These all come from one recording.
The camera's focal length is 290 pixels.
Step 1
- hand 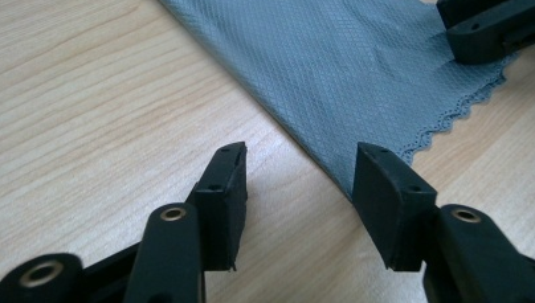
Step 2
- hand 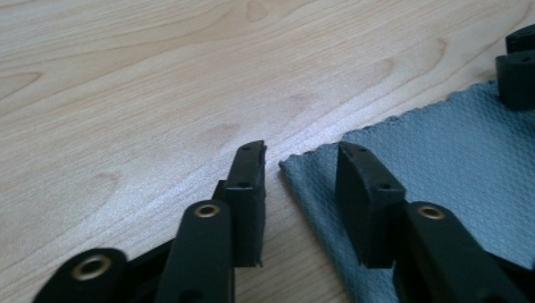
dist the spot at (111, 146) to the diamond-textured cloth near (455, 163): 14.2 centimetres
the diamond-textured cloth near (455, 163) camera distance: 11.8 centimetres
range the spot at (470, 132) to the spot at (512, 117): 2.3 centimetres
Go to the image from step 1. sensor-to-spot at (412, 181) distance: 7.0 centimetres
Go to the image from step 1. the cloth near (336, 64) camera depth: 14.0 centimetres
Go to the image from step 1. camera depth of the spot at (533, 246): 10.1 centimetres
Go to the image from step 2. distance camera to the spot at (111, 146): 11.8 centimetres
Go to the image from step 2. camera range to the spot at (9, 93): 12.6 centimetres
